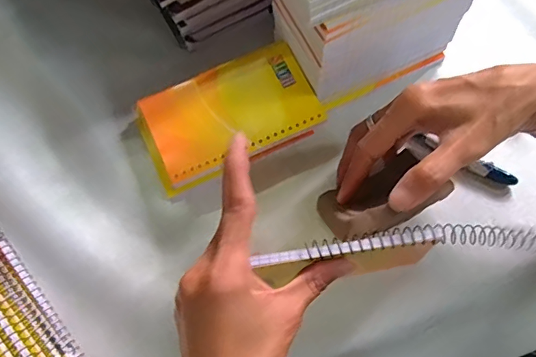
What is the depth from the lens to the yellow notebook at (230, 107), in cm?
37.8
